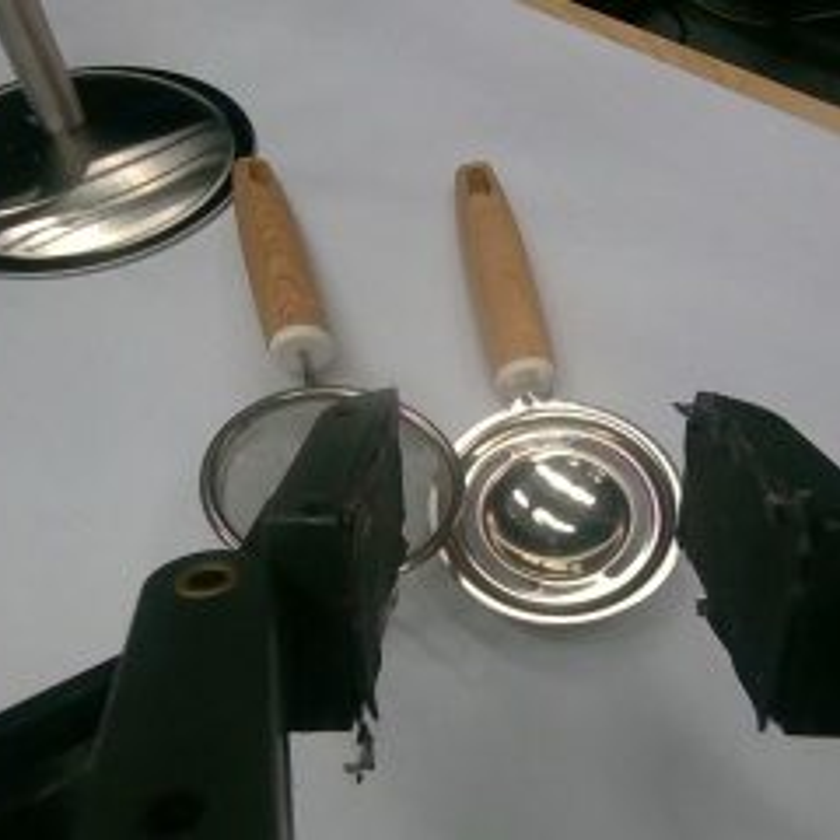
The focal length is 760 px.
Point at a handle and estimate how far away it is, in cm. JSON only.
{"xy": [498, 264], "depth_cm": 26.9}
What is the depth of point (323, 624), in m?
0.074
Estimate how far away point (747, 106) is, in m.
0.367
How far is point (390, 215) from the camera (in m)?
0.311
